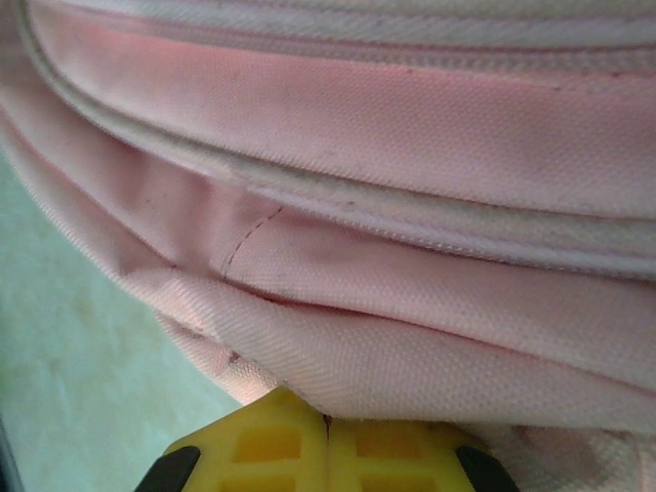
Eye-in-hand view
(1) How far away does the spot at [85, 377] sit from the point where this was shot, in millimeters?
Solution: 204 millimeters
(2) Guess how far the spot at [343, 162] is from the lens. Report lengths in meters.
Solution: 0.068 meters
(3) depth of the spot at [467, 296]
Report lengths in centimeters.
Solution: 6.1 centimeters
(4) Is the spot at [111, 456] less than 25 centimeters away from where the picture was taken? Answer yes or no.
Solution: Yes
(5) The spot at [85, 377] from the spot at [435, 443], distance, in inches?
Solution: 8.0 inches
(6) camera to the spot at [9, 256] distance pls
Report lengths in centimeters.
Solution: 27.9 centimeters
